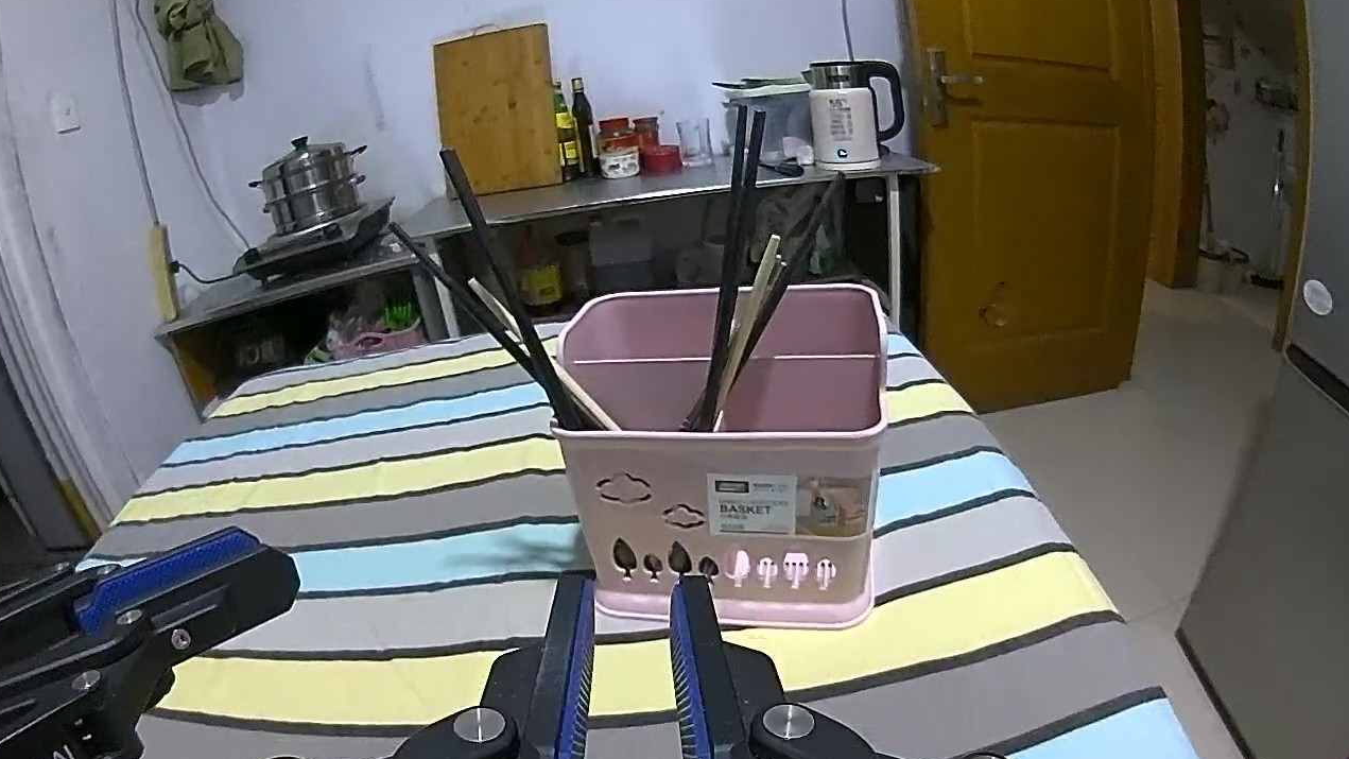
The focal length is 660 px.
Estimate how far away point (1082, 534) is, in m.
1.191
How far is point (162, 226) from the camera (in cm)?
122.7
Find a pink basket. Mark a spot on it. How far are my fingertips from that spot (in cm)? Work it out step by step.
Where the fingertips would meet: pixel (631, 612), depth ≈ 12.9 cm
Pink basket: pixel (727, 497), depth ≈ 27.8 cm
Forward = object depth − fingertip depth = 27.8 − 12.9 = 14.9 cm
Right of the fingertips ≈ 4.3 cm
Down from the fingertips ≈ -0.8 cm
Total distance = √(forward² + right² + down²) = √(14.9² + 4.3² + (-0.8)²) = 15.5 cm
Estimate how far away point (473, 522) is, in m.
0.418
